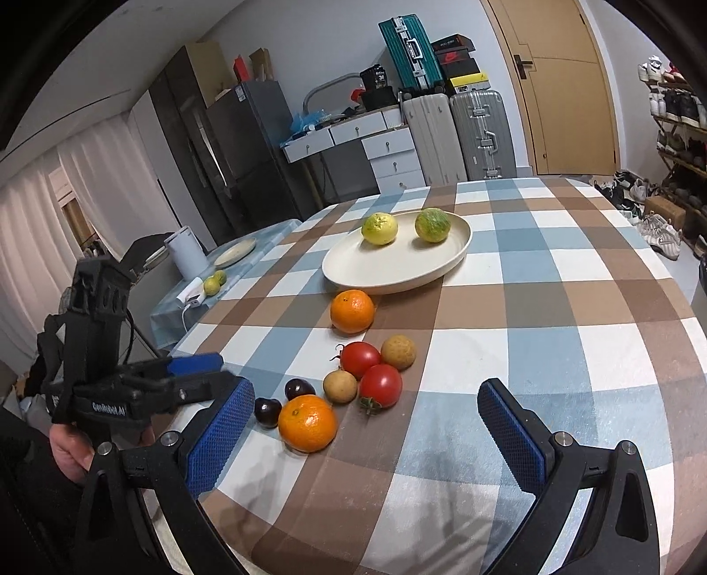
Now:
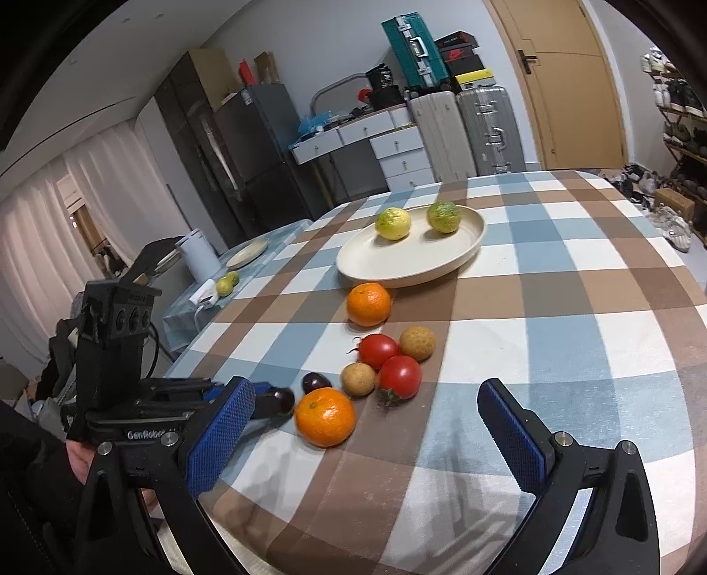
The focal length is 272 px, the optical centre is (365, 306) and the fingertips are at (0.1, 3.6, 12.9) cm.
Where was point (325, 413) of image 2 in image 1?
[307, 420]
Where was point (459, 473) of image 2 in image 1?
[438, 481]
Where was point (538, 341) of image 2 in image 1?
[519, 352]
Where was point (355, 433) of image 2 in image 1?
[336, 440]
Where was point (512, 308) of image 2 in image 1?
[495, 318]
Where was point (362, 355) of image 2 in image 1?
[344, 363]
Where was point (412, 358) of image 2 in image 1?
[393, 367]
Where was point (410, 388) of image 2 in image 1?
[390, 396]
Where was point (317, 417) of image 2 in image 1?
[299, 424]
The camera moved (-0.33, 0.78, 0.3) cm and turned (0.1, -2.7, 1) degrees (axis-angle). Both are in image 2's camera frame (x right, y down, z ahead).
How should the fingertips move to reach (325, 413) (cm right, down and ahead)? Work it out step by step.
Same point in image 1: (307, 420)
Lens distortion: small
With the camera's turn undone = (307, 420) rotated by (-0.1, 2.7, -1) degrees = (322, 420)
Disparity in y = 420 − 413 = 7 px, too small to triangulate
Estimated depth ≈ 16.7 cm
Right of the camera ≈ -2.6 cm
Down from the camera ≈ 7.0 cm
Offset = (right, down, depth) − fingertips = (-2.6, 7.0, 16.7) − (0.1, 3.6, 12.9) = (-2.7, 3.4, 3.8) cm
If I closed now, would that point be between the fingertips? no
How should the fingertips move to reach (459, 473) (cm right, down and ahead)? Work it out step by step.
Same point in image 1: (438, 481)
Lens distortion: too large to triangulate
Estimated depth ≈ 13.4 cm
Right of the camera ≈ 5.7 cm
Down from the camera ≈ 10.1 cm
Offset = (right, down, depth) − fingertips = (5.7, 10.1, 13.4) − (0.1, 3.6, 12.9) = (5.6, 6.5, 0.5) cm
If I closed now, would that point be between the fingertips? no
